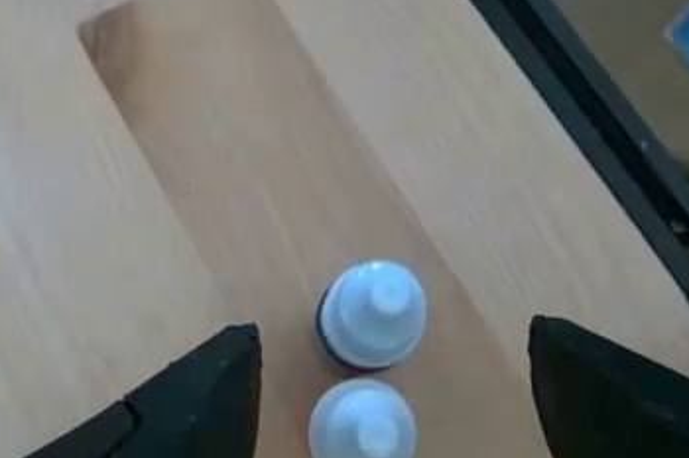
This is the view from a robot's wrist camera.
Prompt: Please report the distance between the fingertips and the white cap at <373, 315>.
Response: 0.01 m.

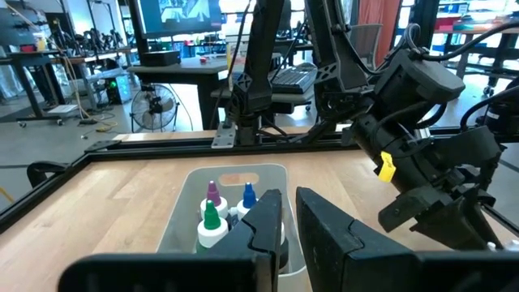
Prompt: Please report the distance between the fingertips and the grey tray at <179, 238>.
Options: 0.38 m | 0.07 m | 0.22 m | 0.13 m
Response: 0.22 m

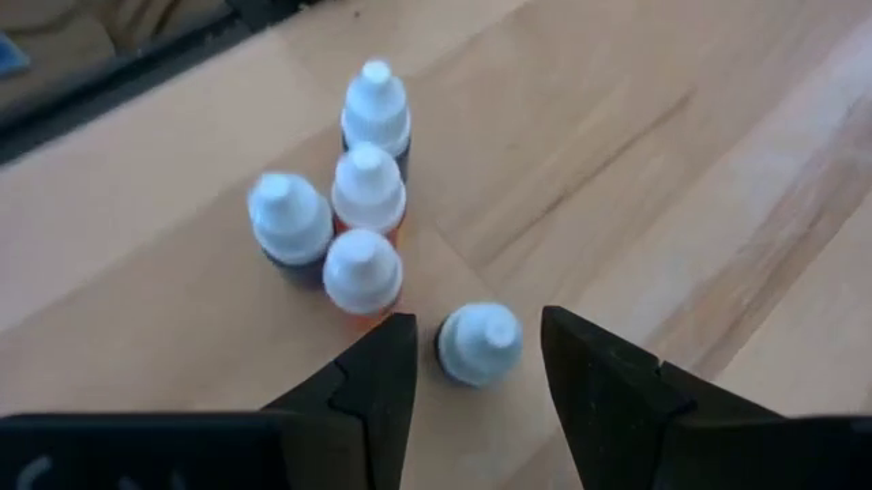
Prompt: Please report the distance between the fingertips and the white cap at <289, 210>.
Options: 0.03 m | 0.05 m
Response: 0.05 m

